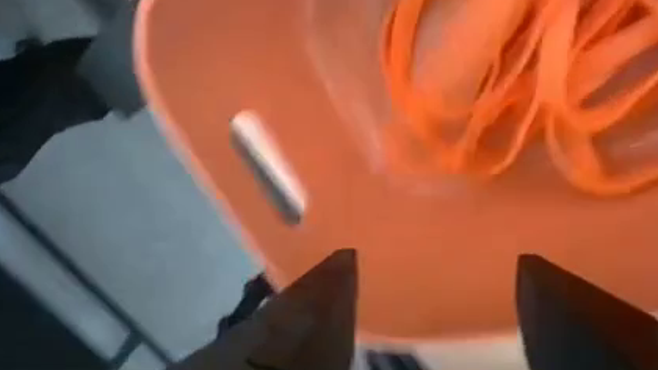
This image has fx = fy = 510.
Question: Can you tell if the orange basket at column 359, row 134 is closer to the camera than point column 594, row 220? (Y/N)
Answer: N.

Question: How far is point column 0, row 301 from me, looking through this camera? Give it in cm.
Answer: 181.5 centimeters.

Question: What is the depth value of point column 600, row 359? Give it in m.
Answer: 0.067 meters.

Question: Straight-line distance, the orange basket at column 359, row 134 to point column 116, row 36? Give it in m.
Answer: 0.086 meters.

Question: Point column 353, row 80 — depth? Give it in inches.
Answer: 6.2 inches.

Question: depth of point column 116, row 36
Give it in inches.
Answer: 7.0 inches.

